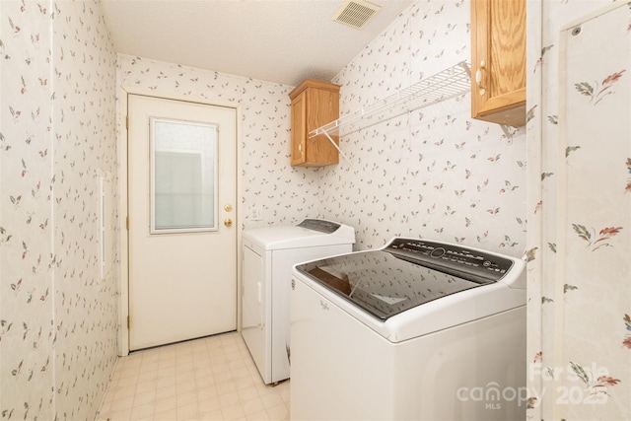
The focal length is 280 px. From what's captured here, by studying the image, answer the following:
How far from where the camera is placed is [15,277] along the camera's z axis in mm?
811

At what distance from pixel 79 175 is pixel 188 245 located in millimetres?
1250

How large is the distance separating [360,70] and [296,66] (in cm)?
59

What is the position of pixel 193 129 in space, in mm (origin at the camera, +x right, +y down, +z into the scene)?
(-1115, -741, 2531)

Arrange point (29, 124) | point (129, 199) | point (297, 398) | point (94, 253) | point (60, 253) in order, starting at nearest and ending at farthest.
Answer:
point (29, 124) → point (60, 253) → point (297, 398) → point (94, 253) → point (129, 199)

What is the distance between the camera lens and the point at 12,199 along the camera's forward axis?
0.80m

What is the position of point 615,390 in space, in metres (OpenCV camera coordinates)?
(0.51, 0.31, 0.47)

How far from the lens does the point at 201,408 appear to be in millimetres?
1735

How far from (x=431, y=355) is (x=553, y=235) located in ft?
1.66

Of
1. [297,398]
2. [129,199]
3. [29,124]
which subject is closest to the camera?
[29,124]

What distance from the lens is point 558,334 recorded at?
1.78ft

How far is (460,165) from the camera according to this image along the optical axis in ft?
4.75

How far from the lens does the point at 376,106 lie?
6.67 ft

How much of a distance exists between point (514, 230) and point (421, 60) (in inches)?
43.2

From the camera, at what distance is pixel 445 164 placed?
5.02 ft

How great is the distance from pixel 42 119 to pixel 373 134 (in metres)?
1.82

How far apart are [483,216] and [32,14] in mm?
1935

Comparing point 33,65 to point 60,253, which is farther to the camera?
point 60,253

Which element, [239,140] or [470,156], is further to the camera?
[239,140]

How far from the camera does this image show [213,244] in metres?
2.61

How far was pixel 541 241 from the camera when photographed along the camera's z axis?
0.57 metres

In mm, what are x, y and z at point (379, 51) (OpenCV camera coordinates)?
(464, -1159, 2018)

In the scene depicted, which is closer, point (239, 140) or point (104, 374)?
point (104, 374)
